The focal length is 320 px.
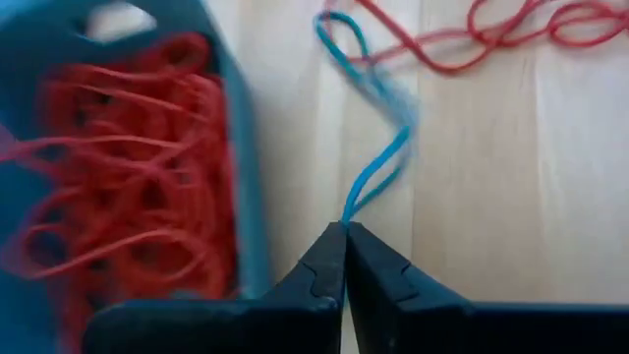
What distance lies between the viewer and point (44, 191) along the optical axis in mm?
135

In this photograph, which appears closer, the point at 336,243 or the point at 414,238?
the point at 336,243

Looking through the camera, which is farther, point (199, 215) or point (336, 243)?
point (199, 215)

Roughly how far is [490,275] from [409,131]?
67 millimetres

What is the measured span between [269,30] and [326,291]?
0.145 metres

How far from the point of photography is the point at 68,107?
0.138 metres

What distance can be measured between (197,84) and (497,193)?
127 mm

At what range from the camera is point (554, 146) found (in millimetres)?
126

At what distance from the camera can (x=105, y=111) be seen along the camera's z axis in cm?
13.3

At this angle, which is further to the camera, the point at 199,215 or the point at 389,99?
the point at 389,99

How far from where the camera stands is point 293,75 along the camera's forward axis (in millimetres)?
157

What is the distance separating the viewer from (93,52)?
0.137m

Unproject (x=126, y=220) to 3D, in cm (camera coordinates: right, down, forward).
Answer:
(-7.8, 1.7, 13.0)

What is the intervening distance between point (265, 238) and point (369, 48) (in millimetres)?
100

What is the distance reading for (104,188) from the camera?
0.131m

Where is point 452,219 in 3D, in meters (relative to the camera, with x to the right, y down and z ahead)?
(0.055, 0.016, 0.130)

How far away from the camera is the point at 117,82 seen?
5.26 inches
